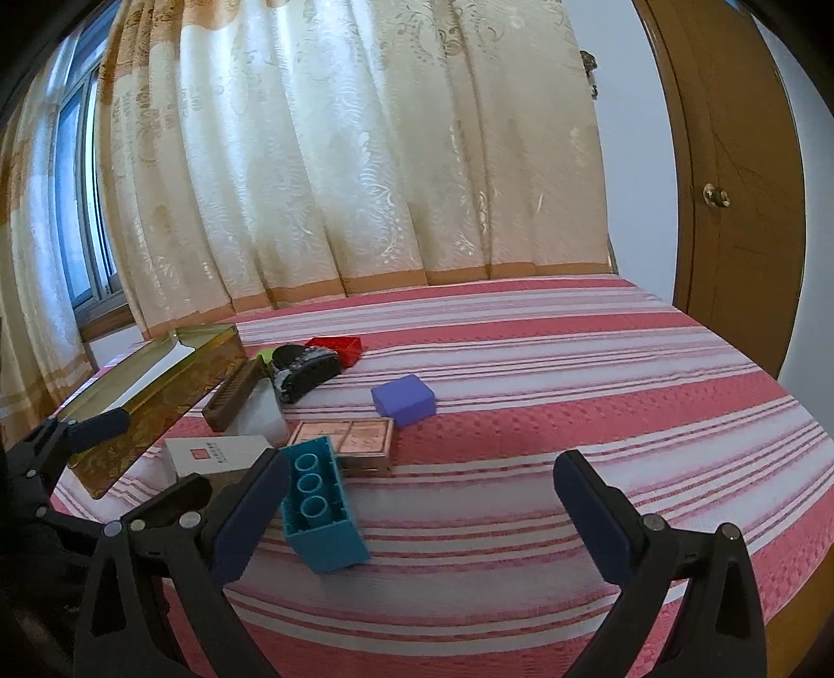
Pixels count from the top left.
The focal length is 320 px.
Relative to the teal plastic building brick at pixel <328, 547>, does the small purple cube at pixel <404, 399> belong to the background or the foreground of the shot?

the background

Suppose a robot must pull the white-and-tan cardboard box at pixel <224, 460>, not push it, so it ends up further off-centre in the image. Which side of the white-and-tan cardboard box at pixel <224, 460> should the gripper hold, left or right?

left

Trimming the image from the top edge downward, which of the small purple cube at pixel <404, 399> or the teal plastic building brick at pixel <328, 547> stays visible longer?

the teal plastic building brick

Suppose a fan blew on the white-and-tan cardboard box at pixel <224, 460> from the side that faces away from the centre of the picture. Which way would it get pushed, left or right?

right

